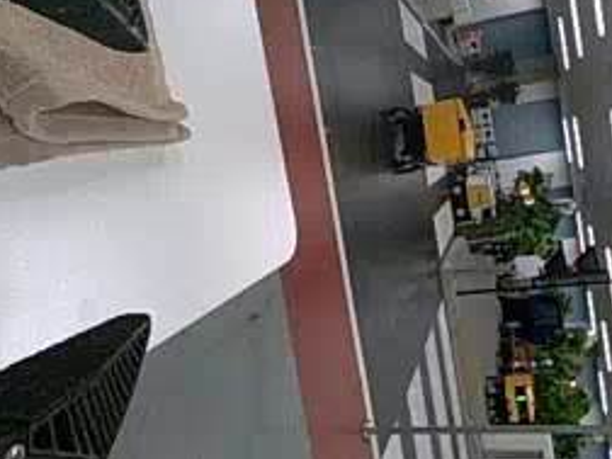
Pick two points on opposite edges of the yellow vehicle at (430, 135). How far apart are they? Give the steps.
Actual span ~ 53.7 cm
Endpoints: (426, 105), (435, 163)
Apparent span = sqrt((435 - 426)**2 + (163 - 105)**2) = 59 px
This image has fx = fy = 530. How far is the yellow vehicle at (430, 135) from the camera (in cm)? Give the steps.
Depth = focal length * actual span / apparent span = 530 * 53.7 / 59 = 482.4 cm
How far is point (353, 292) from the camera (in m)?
3.42
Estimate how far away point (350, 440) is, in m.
3.00
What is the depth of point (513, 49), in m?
13.34
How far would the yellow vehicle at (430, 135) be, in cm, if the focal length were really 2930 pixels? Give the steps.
Depth = focal length * actual span / apparent span = 2930 * 53.7 / 59 = 2666.8 cm
